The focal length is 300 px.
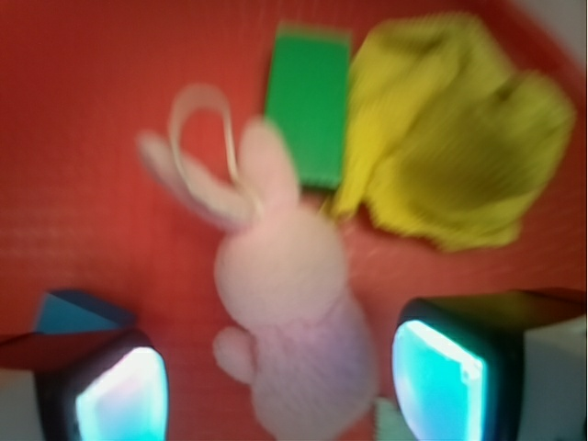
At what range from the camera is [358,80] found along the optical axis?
111 millimetres

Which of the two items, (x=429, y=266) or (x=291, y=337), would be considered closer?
(x=291, y=337)

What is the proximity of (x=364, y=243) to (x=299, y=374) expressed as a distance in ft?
0.197

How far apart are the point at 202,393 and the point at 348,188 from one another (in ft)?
0.299

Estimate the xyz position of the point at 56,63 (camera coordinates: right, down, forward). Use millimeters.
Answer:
(-100, -72, 125)

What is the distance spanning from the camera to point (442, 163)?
0.288ft

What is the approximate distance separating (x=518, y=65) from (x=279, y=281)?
156 mm

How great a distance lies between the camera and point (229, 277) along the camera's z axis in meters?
0.073

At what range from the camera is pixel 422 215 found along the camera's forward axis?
4.04 inches

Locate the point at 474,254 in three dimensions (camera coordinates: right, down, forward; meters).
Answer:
(0.078, 0.012, 0.117)

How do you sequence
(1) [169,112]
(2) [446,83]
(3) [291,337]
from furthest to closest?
(1) [169,112], (2) [446,83], (3) [291,337]

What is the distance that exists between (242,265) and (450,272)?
89 millimetres

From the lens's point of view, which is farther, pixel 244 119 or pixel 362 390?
pixel 244 119

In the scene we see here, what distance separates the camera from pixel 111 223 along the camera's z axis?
11.7 centimetres

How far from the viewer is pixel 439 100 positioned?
3.53 inches

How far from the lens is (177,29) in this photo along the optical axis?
0.128 metres

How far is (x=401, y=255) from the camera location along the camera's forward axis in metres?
0.116

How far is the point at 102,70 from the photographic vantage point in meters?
0.125

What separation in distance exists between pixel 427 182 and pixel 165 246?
0.316 feet

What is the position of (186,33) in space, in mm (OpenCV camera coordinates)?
(-40, -84, 128)

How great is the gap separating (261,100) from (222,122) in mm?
19

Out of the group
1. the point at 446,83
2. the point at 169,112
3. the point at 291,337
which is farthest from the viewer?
the point at 169,112

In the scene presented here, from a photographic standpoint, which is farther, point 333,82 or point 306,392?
point 333,82
